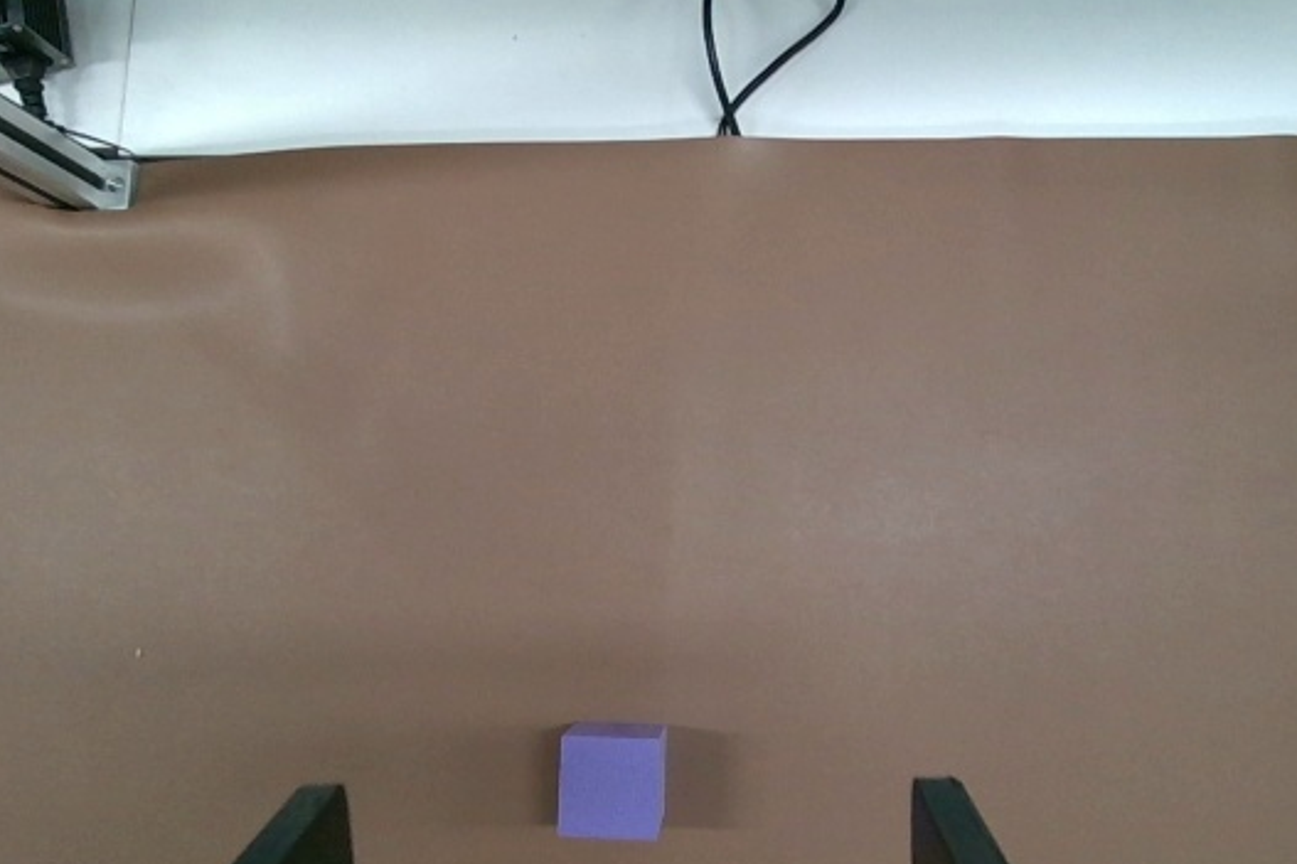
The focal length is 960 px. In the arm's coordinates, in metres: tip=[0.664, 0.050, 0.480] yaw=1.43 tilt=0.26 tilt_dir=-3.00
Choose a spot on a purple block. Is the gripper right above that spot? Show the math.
Purple block: pixel (616, 761)
Spot straight below the gripper: (730, 638)
Gap right in the picture: about -0.068 m
Gap up in the picture: about -0.068 m
Picture right, in the arm's axes = (cos(yaw), sin(yaw)) = (cos(1.43), sin(1.43)) = (0.140, 0.990)
Picture up, in the arm's axes = (-sin(yaw), cos(yaw)) = (-0.990, 0.140)
Move = gap right * picture right + gap up * picture up = -0.068 * (0.140, 0.990) + (-0.068) * (-0.990, 0.140) = (0.058, -0.077) m
Target = tip + move = (0.664, 0.050) + (0.058, -0.077) = (0.722, -0.027) m
Length of the move = sqrt(0.058^2 + (-0.077)^2) = 0.096 m
Lined up (within 0.02 m)? 0.096 >= 0.02, so no
